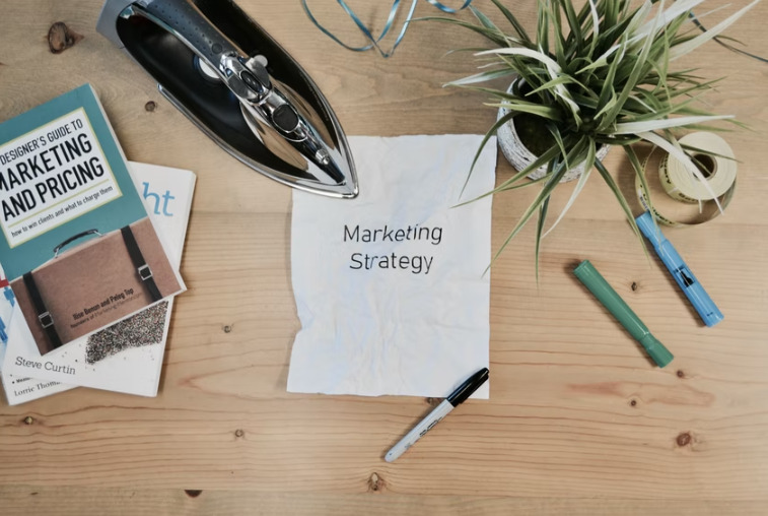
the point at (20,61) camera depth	80.1cm
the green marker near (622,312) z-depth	75.0cm
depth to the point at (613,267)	77.1cm
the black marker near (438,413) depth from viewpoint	75.0cm
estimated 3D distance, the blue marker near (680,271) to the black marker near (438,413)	28.5cm
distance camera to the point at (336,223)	77.3cm
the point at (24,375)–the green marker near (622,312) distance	61.7cm
